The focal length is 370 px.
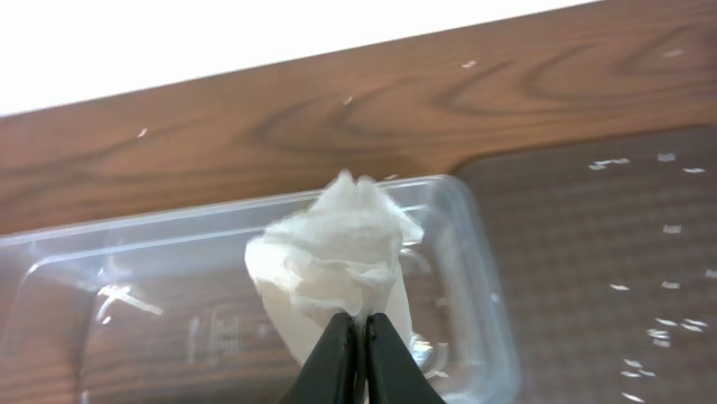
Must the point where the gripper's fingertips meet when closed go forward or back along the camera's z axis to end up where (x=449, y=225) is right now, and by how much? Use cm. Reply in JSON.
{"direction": "forward", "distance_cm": 14.2}

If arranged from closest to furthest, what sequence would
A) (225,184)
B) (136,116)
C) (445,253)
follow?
(445,253) < (225,184) < (136,116)

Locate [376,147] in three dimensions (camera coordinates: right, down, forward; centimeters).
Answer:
(1.5, -5.4, 35.9)

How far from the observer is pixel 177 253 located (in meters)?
0.273

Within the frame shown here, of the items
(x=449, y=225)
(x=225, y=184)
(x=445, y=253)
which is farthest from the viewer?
(x=225, y=184)

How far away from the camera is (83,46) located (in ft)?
1.176

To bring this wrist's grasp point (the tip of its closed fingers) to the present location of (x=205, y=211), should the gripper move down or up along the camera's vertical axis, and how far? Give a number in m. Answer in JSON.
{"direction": "up", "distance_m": 0.028}

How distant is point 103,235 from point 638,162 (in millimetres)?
438

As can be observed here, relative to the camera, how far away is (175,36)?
1.207 ft

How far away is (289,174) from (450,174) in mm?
153

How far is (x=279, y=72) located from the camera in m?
0.411

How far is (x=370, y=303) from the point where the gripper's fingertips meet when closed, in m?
0.017

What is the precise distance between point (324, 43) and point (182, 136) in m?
0.185

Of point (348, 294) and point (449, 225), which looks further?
point (449, 225)

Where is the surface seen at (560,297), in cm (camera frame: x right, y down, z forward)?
(15.6, 7.5, 28.3)

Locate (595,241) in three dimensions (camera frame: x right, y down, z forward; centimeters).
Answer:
(19.5, 3.3, 30.0)

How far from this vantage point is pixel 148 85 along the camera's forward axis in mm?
414

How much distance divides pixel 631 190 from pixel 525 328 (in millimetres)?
160

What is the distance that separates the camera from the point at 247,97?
1.309ft

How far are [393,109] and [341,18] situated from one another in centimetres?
11.3

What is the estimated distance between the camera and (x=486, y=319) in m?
0.197

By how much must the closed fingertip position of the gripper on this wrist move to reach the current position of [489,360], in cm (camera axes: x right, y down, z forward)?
(6.8, 4.9, 9.4)

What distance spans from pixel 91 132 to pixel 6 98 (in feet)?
0.334

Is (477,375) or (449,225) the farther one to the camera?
(449,225)

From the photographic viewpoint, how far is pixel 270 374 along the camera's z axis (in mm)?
275

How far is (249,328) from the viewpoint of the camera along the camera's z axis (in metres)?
0.290

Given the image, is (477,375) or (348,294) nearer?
(348,294)
